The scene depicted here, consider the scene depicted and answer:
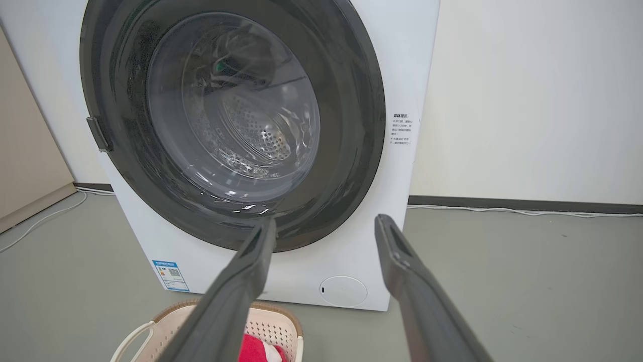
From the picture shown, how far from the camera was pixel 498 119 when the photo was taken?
76.1cm

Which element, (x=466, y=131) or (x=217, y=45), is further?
(x=466, y=131)

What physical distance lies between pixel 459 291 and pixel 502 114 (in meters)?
0.55

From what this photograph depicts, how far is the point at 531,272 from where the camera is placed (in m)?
0.66

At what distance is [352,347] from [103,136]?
24.63 inches

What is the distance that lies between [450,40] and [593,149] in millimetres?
597

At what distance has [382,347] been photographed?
511mm

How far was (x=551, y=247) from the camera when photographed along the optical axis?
74.1 centimetres

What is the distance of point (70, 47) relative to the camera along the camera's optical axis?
376 mm

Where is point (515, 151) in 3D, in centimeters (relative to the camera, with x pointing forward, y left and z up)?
(80.0, -64.2, 9.6)

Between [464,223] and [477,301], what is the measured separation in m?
0.33

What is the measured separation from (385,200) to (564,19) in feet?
2.37

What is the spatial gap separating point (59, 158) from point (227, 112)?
1309mm

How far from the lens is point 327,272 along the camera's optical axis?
1.712ft

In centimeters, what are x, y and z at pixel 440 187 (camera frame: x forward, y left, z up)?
(90.0, -43.7, -2.9)

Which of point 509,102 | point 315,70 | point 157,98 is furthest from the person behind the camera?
point 509,102

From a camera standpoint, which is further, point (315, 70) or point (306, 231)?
point (306, 231)

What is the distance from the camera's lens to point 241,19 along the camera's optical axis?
0.32m

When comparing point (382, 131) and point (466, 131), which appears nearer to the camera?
point (382, 131)

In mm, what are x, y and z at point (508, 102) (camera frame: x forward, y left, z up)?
(732, -567, 235)

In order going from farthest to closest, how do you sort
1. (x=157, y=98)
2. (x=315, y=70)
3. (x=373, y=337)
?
(x=373, y=337), (x=157, y=98), (x=315, y=70)

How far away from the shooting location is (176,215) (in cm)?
47.8

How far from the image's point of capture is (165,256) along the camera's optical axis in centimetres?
57.3
